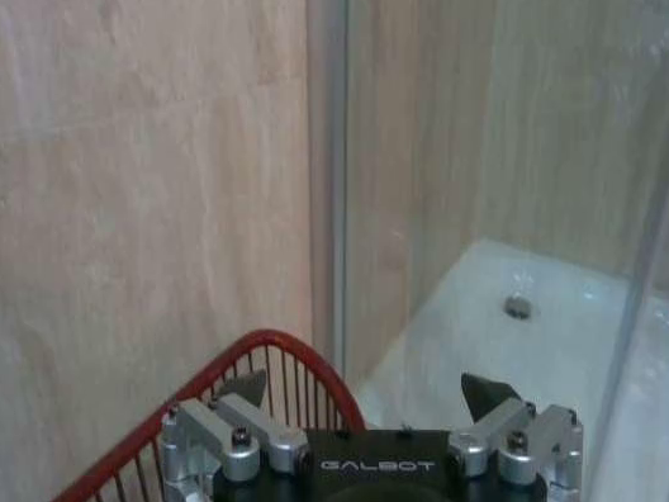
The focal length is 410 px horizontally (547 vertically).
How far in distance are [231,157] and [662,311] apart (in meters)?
0.45

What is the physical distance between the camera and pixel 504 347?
1.622 feet

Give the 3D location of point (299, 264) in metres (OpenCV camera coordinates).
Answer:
(-0.049, 0.014, 0.569)

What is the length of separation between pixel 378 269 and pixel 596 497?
1.071ft

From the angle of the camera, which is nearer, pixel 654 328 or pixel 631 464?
pixel 654 328

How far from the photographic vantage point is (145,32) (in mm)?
347

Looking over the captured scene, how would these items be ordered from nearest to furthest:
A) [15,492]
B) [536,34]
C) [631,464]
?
[15,492]
[536,34]
[631,464]

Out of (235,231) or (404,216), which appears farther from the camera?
(404,216)

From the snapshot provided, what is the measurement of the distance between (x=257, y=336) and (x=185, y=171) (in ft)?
0.51

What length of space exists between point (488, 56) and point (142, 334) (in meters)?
0.41

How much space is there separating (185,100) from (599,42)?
15.15 inches

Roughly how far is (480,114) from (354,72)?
0.518 ft

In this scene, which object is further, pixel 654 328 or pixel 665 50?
pixel 654 328

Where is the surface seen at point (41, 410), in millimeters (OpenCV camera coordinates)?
(-238, 97, 340)

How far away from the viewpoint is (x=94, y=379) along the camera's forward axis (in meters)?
0.37

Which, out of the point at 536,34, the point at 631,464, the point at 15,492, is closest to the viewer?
the point at 15,492

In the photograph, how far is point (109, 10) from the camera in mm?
323

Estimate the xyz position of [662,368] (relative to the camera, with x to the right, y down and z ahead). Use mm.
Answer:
(332, 89, 413)

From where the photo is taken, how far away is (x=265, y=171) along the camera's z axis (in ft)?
1.60

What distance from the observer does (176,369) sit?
0.44m

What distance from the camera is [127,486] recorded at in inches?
15.81

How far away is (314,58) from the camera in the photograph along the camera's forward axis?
1.674 ft

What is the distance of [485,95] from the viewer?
1.466ft
